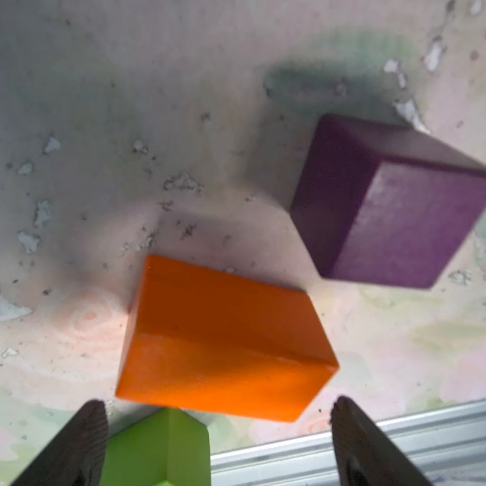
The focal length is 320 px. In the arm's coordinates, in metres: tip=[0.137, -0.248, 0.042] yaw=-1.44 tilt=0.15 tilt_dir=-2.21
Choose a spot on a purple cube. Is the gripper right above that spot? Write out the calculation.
Purple cube: at (392, 204)
Spot straight below the gripper: (220, 394)
Gap right in the image ≈ 0.034 m
Gap up in the image ≈ 0.061 m
Image right, in the arm's axes = (cos(yaw), sin(yaw)) = (cos(-1.44), sin(-1.44)) = (0.130, -0.991)
Image up, in the arm's axes = (-sin(yaw), cos(yaw)) = (0.991, 0.130)
Move = gap right * image right + gap up * image up = 0.034 * (0.130, -0.991) + 0.061 * (0.991, 0.130) = (0.065, -0.026) m
New position = tip + move = (0.137, -0.248) + (0.065, -0.026) = (0.202, -0.274) m
Distance to move = sqrt(0.065^2 + (-0.026)^2) = 0.070 m
Lined up (within 0.02 m)? 0.070 >= 0.02, so no
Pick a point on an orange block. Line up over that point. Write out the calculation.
Orange block: at (225, 341)
Spot straight below the gripper: (220, 394)
Gap right in the image ≈ 0.002 m
Gap up in the image ≈ 0.022 m
Image right, in the arm's axes = (cos(yaw), sin(yaw)) = (cos(-1.44), sin(-1.44)) = (0.130, -0.991)
Image up, in the arm's axes = (-sin(yaw), cos(yaw)) = (0.991, 0.130)
Move = gap right * image right + gap up * image up = 0.002 * (0.130, -0.991) + 0.022 * (0.991, 0.130) = (0.022, 0.001) m
New position = tip + move = (0.137, -0.248) + (0.022, 0.001) = (0.159, -0.247) m
Distance to move = sqrt(0.022^2 + 0.001^2) = 0.022 m
Lined up to begin with (within 0.02 m)? 0.022 >= 0.02, so no
